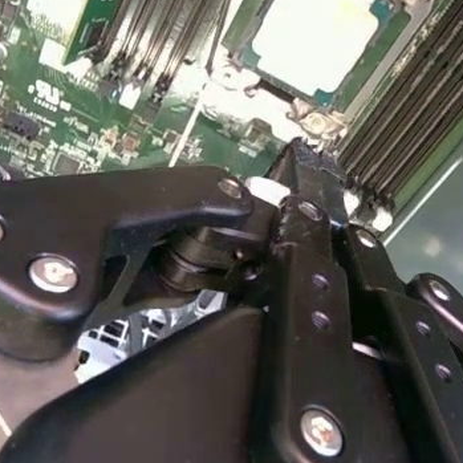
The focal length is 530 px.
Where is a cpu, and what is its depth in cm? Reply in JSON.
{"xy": [316, 23], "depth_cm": 21.9}
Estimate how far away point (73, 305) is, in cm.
6.8
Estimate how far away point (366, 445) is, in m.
0.072
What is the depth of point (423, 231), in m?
0.257
